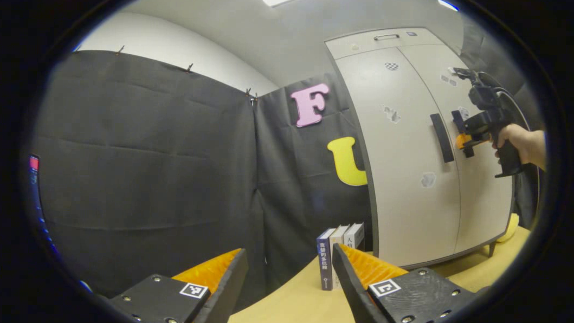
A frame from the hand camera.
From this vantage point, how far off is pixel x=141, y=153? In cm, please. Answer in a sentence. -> Seen from the camera, pixel x=141, y=153 lies at a depth of 58 cm.
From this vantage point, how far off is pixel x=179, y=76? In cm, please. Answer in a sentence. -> Seen from the camera, pixel x=179, y=76 lies at a depth of 81 cm.
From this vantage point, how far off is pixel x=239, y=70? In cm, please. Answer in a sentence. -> Seen from the camera, pixel x=239, y=70 lies at a depth of 179 cm.
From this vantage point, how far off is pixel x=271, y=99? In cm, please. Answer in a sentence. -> Seen from the camera, pixel x=271, y=99 lies at a depth of 126 cm.
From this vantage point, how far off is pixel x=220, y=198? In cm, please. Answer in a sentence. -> Seen from the camera, pixel x=220, y=198 lies at a depth of 89 cm.
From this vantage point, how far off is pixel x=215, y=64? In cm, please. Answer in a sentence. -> Seen from the camera, pixel x=215, y=64 lies at a depth of 147 cm.
